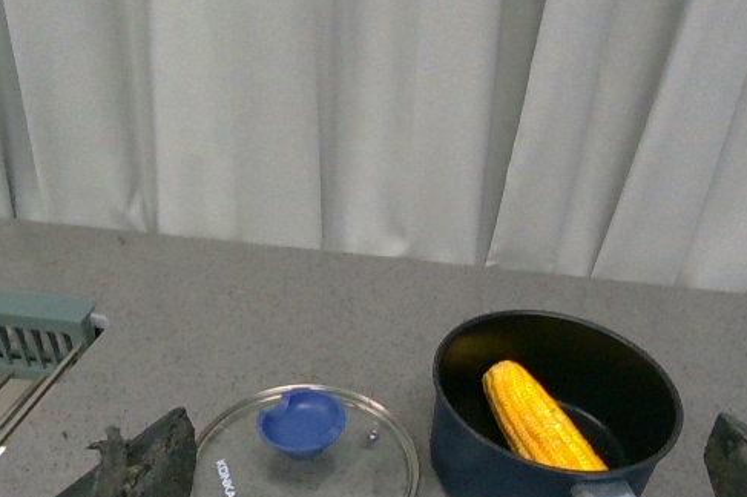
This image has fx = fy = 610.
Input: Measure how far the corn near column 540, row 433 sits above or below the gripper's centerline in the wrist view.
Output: down by 20.7 cm
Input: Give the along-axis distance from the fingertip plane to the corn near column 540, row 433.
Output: 24.3 cm
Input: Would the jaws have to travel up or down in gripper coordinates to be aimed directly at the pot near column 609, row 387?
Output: down
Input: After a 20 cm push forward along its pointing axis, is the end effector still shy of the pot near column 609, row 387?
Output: yes
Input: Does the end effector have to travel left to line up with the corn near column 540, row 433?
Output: no
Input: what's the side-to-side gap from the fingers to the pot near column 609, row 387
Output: right by 16.4 cm
